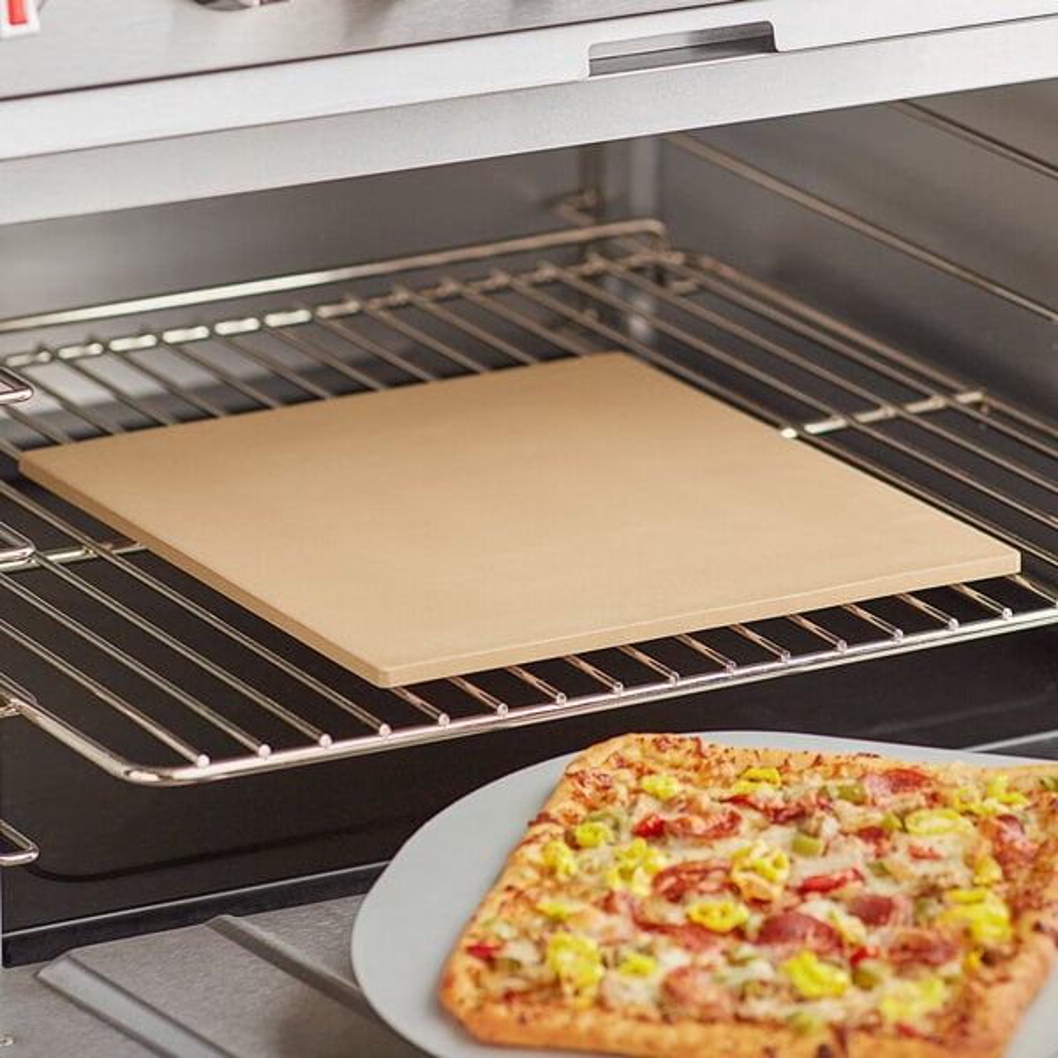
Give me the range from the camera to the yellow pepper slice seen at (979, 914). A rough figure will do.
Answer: About 1.6 m
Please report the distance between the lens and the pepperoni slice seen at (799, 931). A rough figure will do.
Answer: About 1.6 m
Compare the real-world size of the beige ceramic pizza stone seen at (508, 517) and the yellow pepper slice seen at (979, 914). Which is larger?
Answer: The beige ceramic pizza stone
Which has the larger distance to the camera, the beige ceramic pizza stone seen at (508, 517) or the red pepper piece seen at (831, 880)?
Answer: The beige ceramic pizza stone
